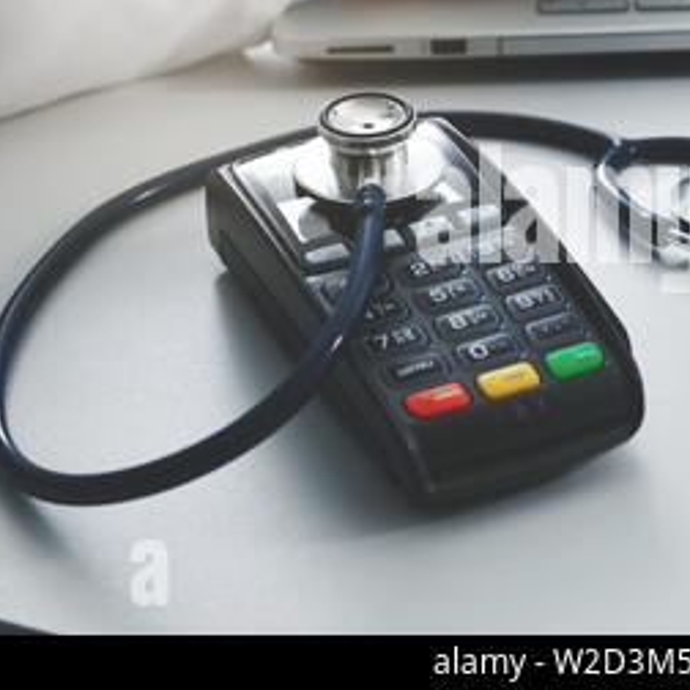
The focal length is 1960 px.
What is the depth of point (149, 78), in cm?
80.7
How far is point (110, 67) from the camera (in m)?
0.787
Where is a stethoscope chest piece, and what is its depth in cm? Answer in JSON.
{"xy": [368, 151], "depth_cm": 64.7}
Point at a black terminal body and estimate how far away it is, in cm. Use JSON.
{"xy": [439, 321], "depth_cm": 62.1}
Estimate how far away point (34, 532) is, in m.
0.593
